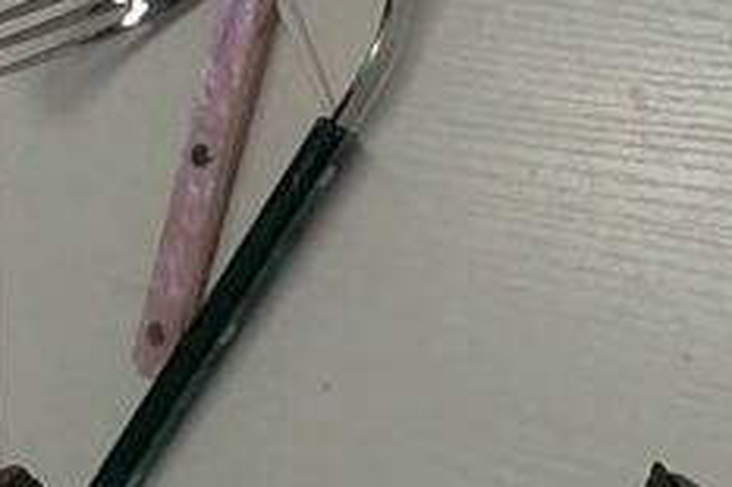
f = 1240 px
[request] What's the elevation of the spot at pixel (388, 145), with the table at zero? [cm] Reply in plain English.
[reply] Its height is 0.0 cm.
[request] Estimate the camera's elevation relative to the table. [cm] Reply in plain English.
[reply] The camera is at 27.8 cm.
